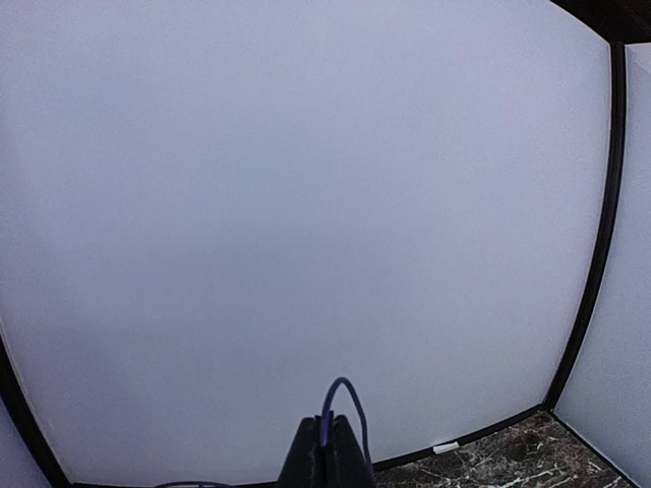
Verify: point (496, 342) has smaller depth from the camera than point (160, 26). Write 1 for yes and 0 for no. 0
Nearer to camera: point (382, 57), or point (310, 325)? Point (382, 57), I think.
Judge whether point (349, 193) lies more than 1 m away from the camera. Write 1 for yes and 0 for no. 0
